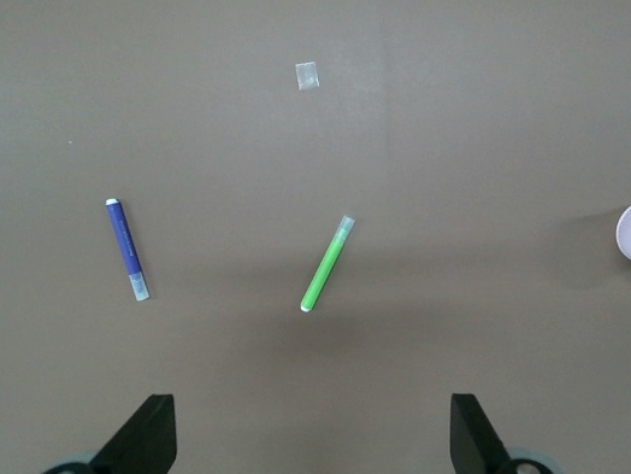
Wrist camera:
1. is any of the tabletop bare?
Yes, most of it
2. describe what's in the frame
A blue marker and a green marker lie on a plain grey-brown surface with a small silvery square above them, part of a round white object at the right edge, and two dark gripper fingers at the bottom.
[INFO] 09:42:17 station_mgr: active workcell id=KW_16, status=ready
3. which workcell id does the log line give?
KW_16
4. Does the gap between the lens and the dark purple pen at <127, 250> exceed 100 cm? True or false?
False.
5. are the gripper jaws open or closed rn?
Open
